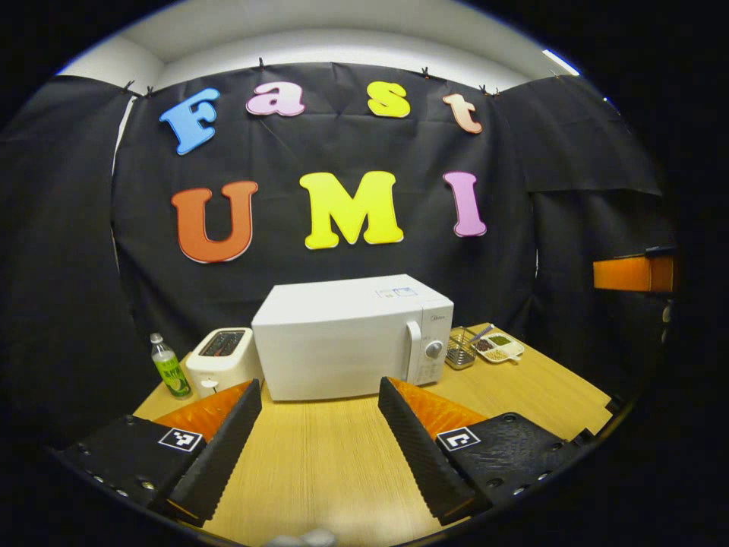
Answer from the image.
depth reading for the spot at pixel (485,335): 70.3 cm.
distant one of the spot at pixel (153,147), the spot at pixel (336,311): The spot at pixel (153,147).
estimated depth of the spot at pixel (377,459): 29.5 cm.
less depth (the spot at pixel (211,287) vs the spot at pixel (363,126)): The spot at pixel (211,287).
